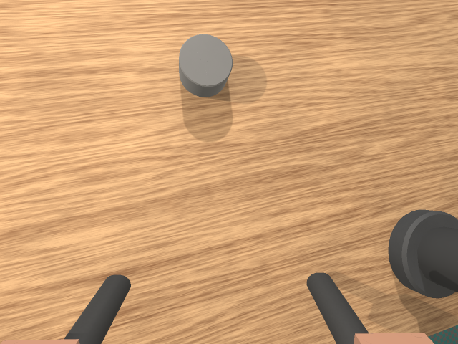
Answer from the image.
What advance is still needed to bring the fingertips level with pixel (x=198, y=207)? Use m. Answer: 0.118
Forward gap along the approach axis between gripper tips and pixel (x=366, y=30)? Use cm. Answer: 19.9
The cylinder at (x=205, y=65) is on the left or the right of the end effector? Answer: left
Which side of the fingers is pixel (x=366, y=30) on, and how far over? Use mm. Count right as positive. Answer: 165
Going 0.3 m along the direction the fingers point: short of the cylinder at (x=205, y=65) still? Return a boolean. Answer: false
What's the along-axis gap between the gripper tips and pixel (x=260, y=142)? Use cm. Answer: 14.4
